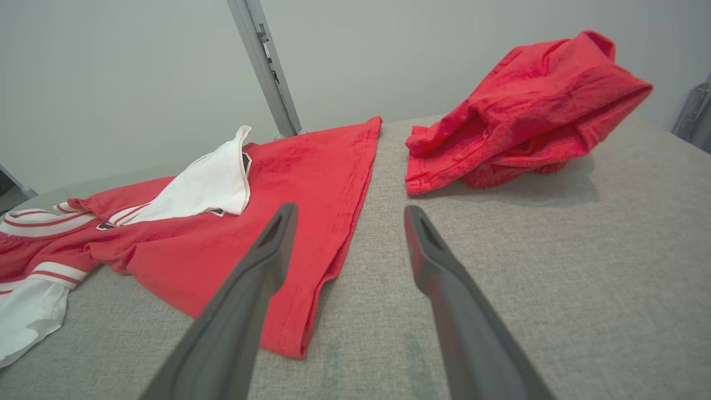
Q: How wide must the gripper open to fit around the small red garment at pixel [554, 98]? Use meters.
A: Around 0.107 m across.
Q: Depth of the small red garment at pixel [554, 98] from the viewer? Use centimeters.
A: Approximately 17.4 cm.
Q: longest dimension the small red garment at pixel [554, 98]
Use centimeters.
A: 16.7 cm or so.
